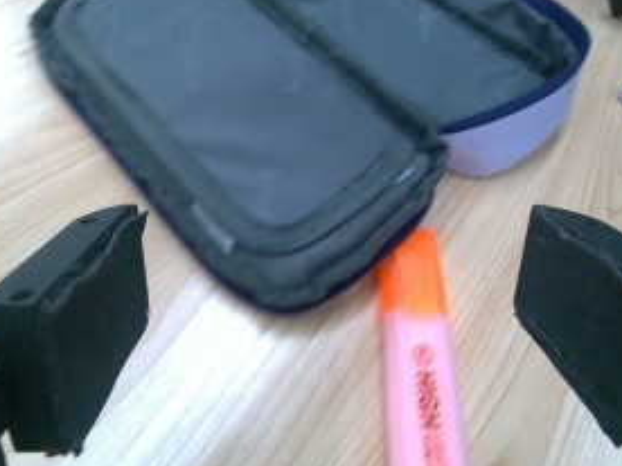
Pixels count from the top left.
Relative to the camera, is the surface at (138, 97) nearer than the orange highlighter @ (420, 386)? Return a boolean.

False

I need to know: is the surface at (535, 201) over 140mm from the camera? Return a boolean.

True

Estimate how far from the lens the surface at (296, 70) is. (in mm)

Close to 221mm.

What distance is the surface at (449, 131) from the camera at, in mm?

Around 216mm.

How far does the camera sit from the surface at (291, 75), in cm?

That's 22.0cm.

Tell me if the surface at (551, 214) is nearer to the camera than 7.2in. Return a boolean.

True

